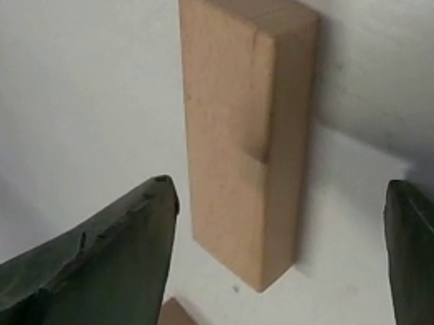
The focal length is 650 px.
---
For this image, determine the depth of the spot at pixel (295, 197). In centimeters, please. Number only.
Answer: 17.1
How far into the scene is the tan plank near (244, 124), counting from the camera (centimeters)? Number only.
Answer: 14.7
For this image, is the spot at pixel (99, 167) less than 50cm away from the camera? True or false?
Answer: true
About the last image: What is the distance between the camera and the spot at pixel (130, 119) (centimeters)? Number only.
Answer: 22.8
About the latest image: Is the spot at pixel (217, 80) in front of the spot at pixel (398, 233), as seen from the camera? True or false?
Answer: false
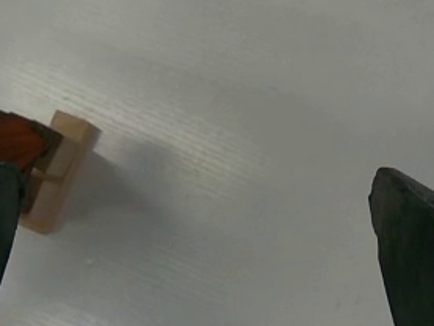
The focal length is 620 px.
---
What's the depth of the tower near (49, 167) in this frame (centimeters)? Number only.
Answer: 42.8
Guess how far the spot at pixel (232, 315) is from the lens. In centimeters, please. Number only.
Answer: 44.0
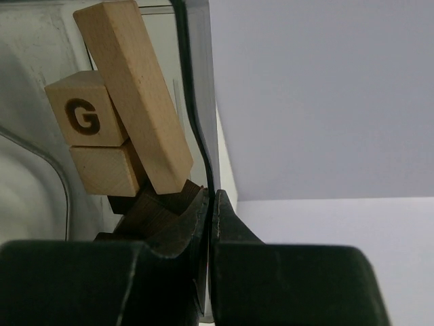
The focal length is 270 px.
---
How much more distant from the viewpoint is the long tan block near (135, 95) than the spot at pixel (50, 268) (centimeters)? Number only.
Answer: 8.4
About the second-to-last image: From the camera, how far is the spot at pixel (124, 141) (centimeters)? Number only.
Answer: 47.1
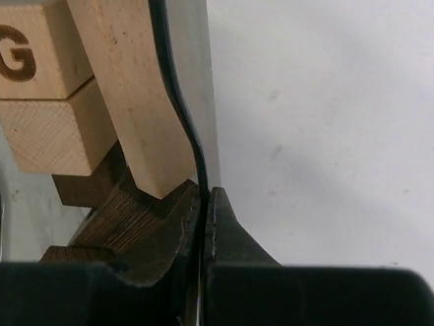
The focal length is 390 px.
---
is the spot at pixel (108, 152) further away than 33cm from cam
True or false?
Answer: false
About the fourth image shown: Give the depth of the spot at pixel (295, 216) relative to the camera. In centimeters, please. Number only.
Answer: 27.2
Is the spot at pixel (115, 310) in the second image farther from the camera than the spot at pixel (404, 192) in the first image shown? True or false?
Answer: true
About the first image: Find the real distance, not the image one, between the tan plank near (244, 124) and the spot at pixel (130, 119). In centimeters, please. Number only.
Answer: 8.9
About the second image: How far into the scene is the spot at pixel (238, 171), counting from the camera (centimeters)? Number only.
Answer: 45.4
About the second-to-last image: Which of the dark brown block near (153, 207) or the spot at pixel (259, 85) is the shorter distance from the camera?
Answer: dark brown block near (153, 207)
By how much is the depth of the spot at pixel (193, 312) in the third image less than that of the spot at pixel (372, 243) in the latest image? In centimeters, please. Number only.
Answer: 23.0
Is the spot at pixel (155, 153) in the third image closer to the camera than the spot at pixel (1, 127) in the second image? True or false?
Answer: true
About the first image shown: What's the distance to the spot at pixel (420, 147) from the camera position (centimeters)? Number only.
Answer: 13.3
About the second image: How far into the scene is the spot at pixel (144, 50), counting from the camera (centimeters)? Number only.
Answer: 48.0
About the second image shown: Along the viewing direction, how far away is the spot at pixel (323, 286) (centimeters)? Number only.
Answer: 43.3
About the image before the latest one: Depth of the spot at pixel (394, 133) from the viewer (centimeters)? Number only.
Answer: 59.5
